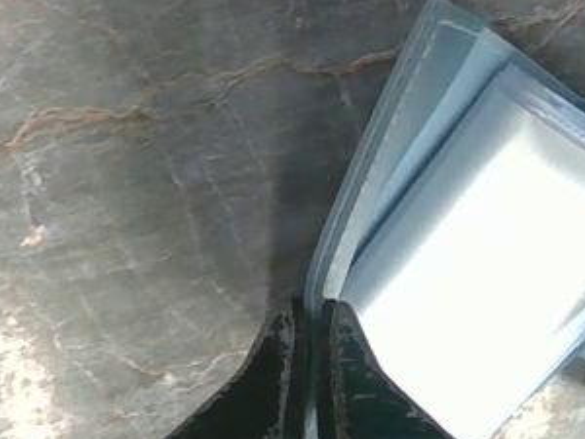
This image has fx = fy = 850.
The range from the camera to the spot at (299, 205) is 21 cm.
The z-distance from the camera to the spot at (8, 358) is 22 cm.
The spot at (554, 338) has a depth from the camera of 22 cm.
